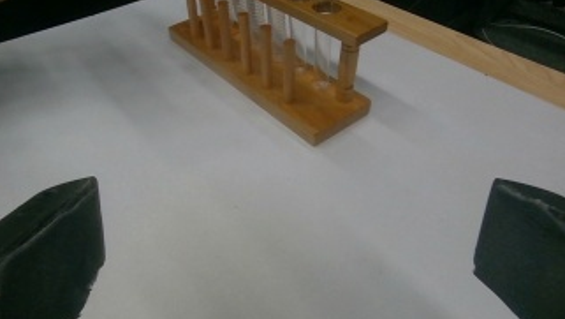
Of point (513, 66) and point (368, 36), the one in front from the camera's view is point (368, 36).
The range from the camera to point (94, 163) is 29.7 cm.
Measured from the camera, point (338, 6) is 30.2 cm away.
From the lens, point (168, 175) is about 29.0 cm away.
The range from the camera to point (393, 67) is 40.1 cm.
